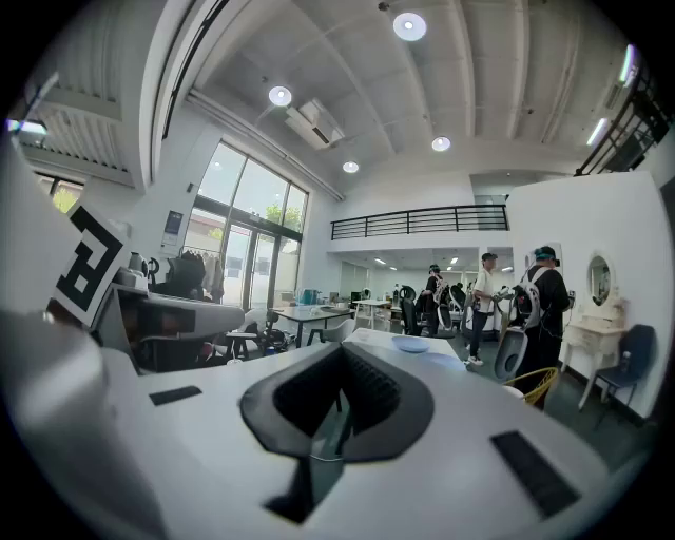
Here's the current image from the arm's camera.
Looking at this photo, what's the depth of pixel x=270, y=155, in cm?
391.7 cm.
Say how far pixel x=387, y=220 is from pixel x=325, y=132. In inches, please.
132.6 in.
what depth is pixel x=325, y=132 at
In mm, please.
3324 mm.
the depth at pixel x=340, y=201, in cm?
662.7 cm.
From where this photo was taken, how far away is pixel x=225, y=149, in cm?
306.4 cm.
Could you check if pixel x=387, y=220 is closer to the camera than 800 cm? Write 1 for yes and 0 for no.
1
